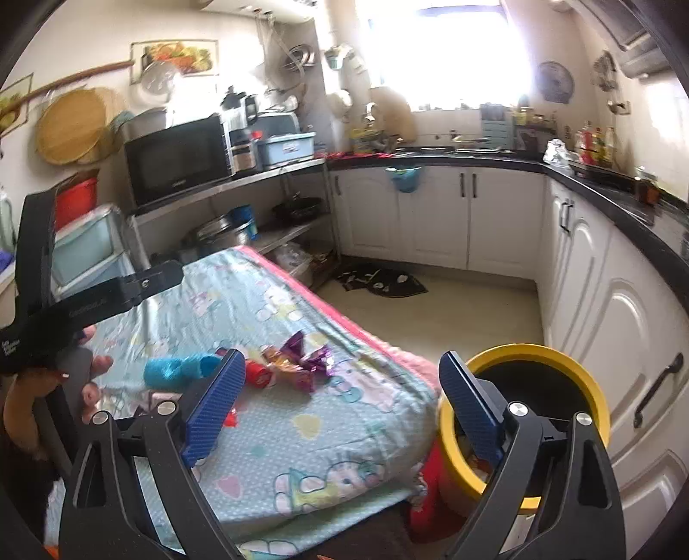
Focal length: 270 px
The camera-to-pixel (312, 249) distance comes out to 1691 millimetres.
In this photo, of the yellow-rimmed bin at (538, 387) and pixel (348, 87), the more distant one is pixel (348, 87).
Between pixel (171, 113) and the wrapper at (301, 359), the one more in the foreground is the wrapper at (301, 359).
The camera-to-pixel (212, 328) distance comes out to 434 millimetres.
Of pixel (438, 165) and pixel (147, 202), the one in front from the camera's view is pixel (147, 202).
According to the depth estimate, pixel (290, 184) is 1724 millimetres from the camera.
